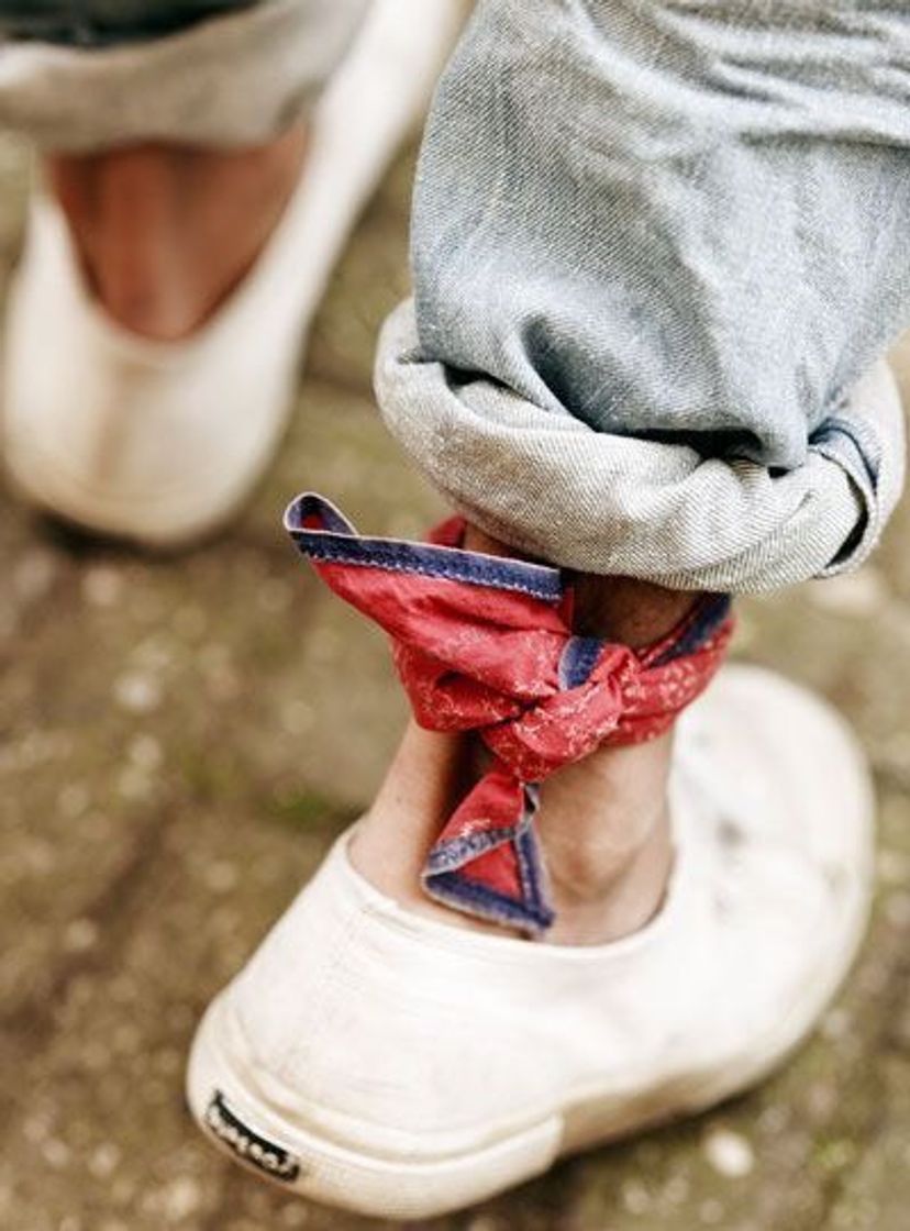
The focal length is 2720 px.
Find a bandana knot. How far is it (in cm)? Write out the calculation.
Position in the image: (507, 686)
Opposite edges: (310, 494), (551, 922)
Span in pixels = sqrt((551 - 310)^2 + (922 - 494)^2) = 491 px
Physical span ≈ 11.9 cm
Depth = focal length * physical span / span in pixels = 2720 * 11.9 / 491 = 65.9 cm
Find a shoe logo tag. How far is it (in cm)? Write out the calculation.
Position in the image: (248, 1141)
Opposite edges: (207, 1107), (296, 1178)
Span in pixels = sqrt((296 - 207)^2 + (1178 - 1107)^2) = 114 px
Physical span ≈ 3.0 cm
Depth = focal length * physical span / span in pixels = 2720 * 3.0 / 114 = 71.6 cm
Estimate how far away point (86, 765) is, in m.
0.893
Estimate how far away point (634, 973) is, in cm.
75.2
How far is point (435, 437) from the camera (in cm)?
63.2
